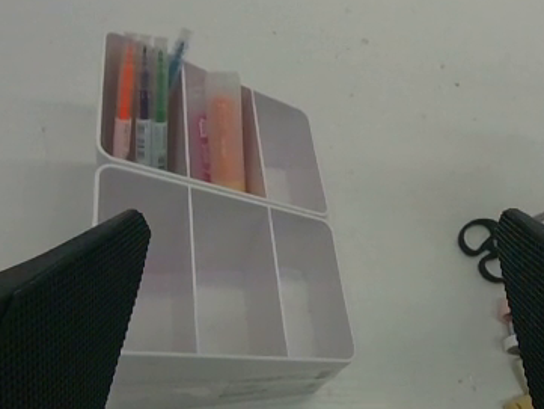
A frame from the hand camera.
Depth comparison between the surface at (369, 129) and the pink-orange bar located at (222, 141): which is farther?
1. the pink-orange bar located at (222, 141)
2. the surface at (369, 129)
2

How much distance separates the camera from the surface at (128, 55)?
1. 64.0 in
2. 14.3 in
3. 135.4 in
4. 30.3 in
2

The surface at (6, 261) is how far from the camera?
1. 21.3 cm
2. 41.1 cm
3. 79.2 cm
2

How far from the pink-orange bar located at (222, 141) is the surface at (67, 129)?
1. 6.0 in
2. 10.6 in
1

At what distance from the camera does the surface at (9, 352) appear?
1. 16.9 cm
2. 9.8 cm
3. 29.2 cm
2

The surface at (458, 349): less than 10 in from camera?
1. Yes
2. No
2

